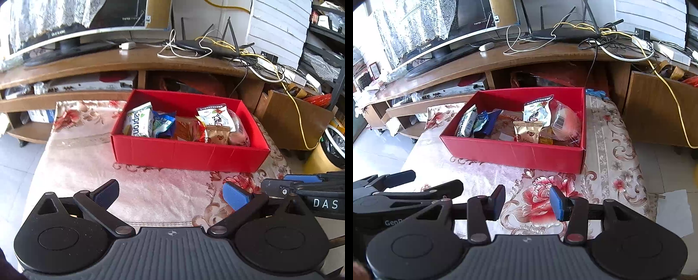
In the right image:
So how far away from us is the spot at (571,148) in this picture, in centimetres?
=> around 23.4 centimetres
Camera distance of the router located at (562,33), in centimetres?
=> around 45.6 centimetres
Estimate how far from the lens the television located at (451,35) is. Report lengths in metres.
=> around 0.547 metres
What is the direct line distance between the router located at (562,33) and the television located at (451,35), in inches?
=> around 18.0 inches
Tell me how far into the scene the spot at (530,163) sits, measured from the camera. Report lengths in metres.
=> around 0.289 metres
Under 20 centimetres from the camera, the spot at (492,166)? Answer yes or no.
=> no
